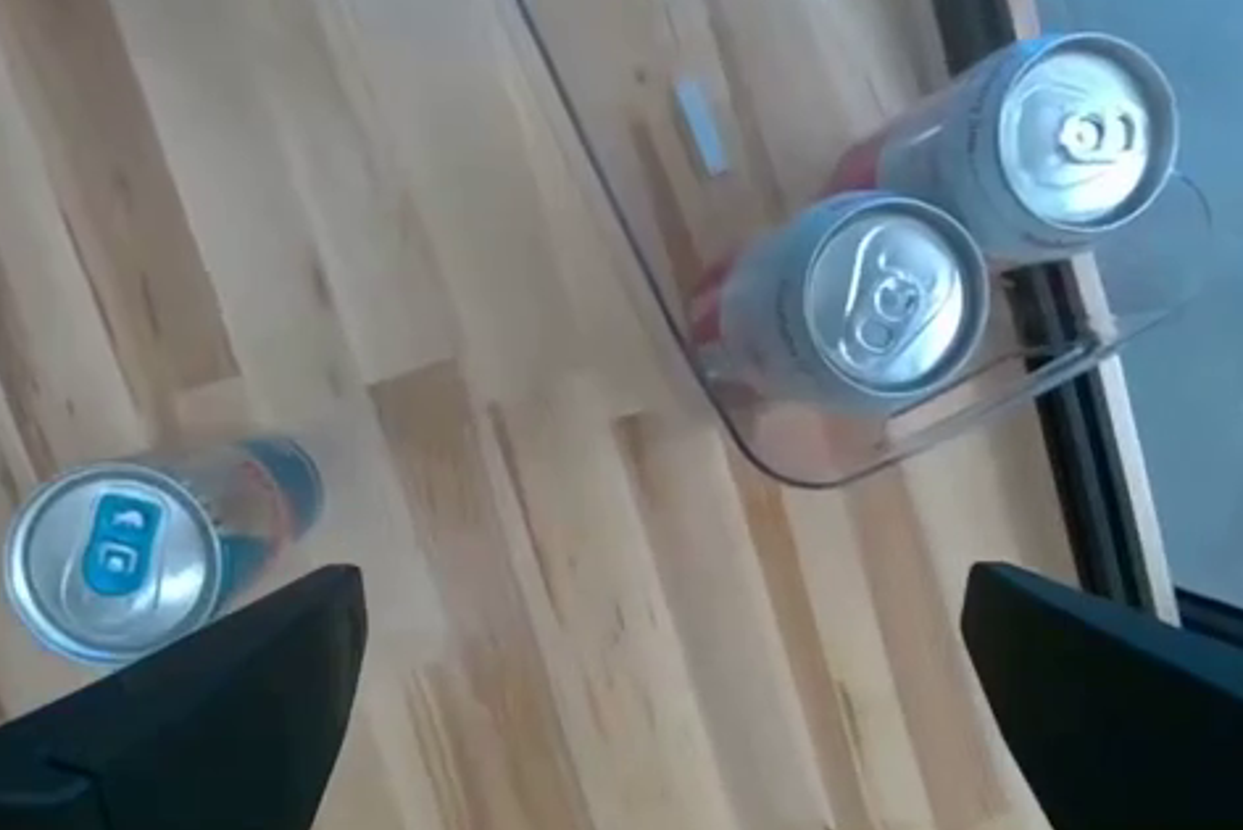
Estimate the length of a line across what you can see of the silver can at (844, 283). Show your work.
Physical size ~ 5.9 cm
Endpoints: (822, 403), (861, 193)
Size in pixels = sqrt((861 - 822)**2 + (403 - 193)**2) = 214 px
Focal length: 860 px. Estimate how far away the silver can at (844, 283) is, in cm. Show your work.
Depth = focal length * physical size / size in pixels = 860 * 5.9 / 214 = 23.7 cm
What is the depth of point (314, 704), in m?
0.09
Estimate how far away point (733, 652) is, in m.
0.37
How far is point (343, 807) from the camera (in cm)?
35.8
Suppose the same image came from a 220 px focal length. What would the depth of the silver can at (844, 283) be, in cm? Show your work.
Depth = focal length * physical size / size in pixels = 220 * 5.9 / 214 = 6.1 cm
